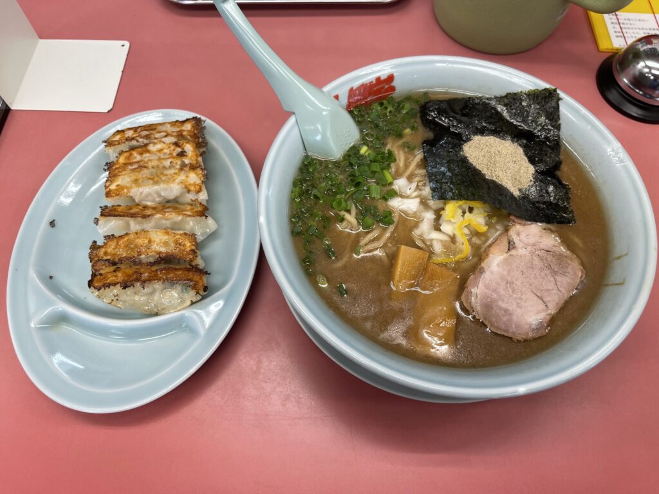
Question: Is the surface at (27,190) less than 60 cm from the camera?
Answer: Yes

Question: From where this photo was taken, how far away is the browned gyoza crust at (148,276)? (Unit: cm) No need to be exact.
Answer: 30 cm

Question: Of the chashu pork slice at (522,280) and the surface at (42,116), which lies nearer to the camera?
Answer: The chashu pork slice at (522,280)

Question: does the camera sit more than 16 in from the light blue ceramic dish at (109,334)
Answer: No

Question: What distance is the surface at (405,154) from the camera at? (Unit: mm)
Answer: 318 mm

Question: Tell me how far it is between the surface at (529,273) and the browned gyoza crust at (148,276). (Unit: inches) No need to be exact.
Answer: 8 in

